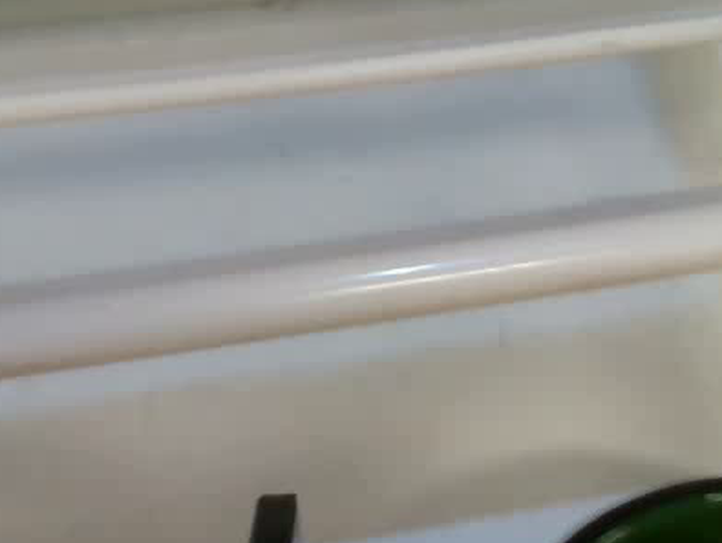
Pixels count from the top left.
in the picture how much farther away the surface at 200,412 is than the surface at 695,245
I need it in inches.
4.2

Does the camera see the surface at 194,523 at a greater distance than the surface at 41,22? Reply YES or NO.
NO

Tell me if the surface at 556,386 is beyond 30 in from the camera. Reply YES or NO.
NO

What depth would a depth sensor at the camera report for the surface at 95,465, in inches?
12.8

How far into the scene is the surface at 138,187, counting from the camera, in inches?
14.4

